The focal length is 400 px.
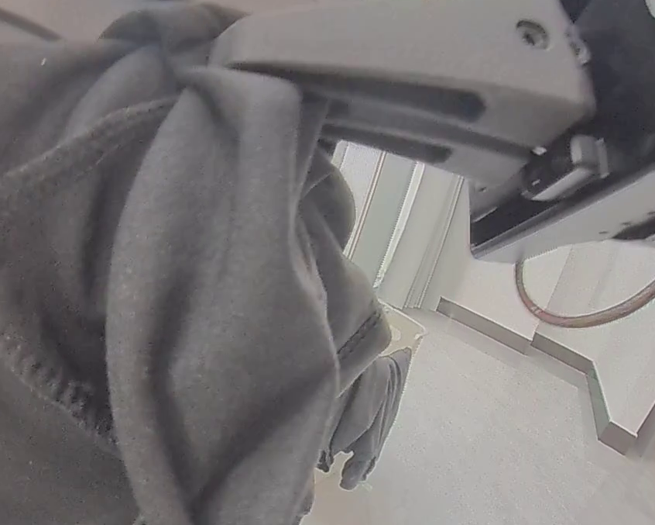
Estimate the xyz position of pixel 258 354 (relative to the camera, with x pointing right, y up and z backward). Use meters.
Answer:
(-0.010, -0.014, -0.059)

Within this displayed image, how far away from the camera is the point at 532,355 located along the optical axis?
2396 millimetres

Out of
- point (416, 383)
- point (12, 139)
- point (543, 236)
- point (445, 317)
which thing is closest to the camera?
point (12, 139)

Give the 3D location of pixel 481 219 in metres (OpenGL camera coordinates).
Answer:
(0.049, 0.013, -0.129)

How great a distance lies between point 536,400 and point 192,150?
204.4 centimetres

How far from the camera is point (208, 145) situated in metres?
0.064

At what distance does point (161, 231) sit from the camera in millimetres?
57

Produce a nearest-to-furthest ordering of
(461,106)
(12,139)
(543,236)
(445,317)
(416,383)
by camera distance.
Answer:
(12,139), (461,106), (543,236), (416,383), (445,317)

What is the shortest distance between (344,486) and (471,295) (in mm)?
1834

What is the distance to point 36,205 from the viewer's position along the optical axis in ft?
0.180

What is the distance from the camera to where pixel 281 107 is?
0.066m

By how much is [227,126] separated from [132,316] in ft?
0.118

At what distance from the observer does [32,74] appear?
0.056 metres

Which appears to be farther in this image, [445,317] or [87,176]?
[445,317]

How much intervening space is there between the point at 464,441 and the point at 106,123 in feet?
4.472

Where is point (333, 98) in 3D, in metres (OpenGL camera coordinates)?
(0.002, 0.033, -0.080)

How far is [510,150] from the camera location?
9.0 centimetres

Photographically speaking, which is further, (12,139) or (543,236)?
(543,236)

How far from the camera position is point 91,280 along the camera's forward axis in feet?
0.206

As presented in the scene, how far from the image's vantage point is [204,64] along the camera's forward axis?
76mm

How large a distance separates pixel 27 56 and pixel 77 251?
39mm

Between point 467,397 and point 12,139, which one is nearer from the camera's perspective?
point 12,139

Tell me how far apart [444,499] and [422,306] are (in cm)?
158.2
